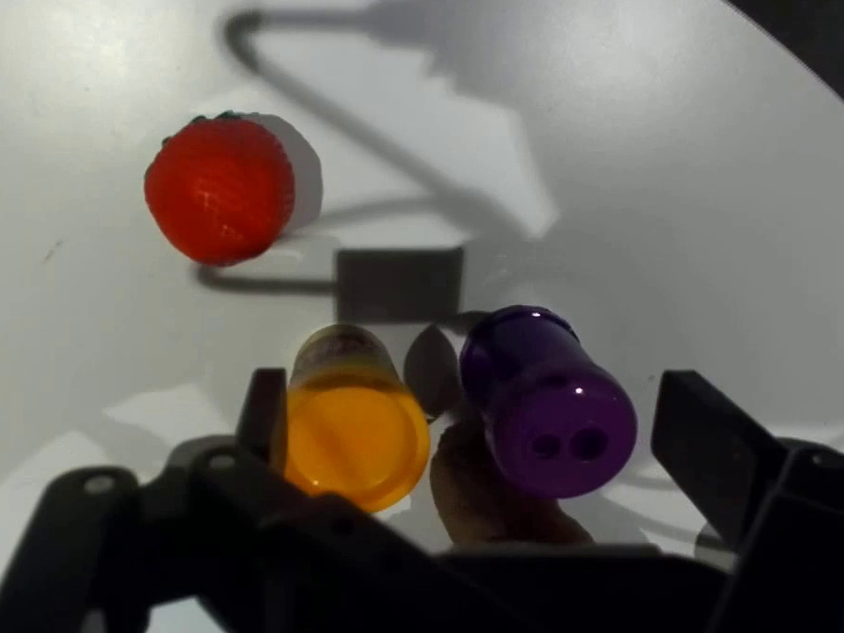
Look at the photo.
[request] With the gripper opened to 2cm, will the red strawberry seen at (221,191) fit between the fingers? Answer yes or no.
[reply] no
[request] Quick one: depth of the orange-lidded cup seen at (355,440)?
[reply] 21.1cm
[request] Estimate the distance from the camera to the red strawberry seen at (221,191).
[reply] 19.7cm
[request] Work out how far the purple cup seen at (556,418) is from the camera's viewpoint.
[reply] 21.1cm
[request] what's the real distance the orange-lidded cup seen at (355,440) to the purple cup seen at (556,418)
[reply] 6.2cm
